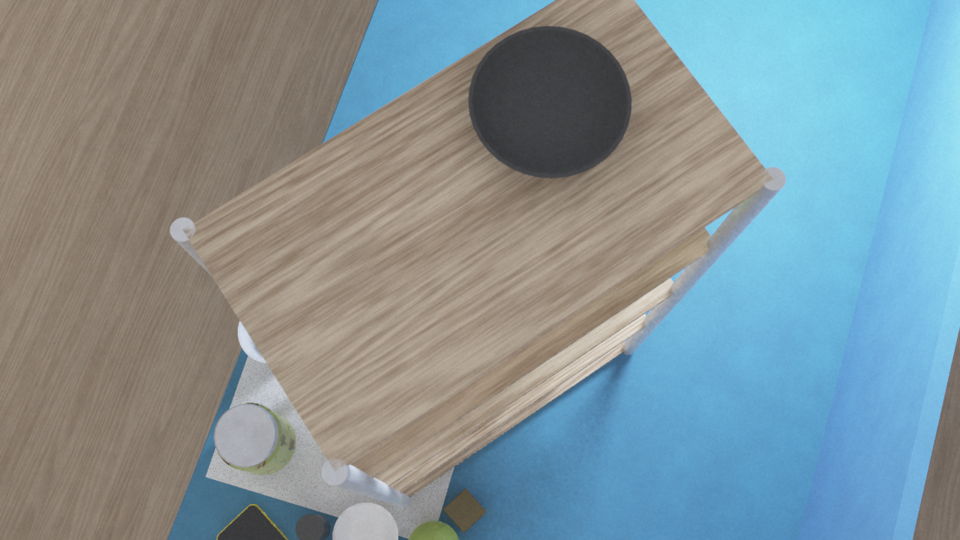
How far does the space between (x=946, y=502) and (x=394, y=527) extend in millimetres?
1281

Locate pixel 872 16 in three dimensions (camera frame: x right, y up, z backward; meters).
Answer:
(0.602, 0.389, -1.602)

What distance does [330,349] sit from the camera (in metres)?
0.729

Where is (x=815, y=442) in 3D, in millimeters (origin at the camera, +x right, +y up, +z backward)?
(464, -238, -1445)

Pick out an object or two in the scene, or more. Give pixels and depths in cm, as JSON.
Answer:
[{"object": "cylinder", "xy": [313, 527], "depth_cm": 135.1}, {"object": "cube", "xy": [464, 510], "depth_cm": 137.9}]

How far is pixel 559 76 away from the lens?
0.775 metres

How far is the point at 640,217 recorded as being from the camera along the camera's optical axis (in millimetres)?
753

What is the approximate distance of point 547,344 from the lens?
0.913 m

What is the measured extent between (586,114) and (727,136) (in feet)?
0.345

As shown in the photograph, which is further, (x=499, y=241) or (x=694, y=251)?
(x=694, y=251)

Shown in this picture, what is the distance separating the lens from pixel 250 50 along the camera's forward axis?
2336 mm

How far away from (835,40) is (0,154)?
172.6cm

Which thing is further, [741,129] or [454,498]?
[741,129]

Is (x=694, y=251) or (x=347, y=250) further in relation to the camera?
(x=694, y=251)

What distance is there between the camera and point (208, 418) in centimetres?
213.7

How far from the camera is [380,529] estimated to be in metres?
1.409

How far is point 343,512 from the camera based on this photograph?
4.565 feet

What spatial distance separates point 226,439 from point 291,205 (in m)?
0.638
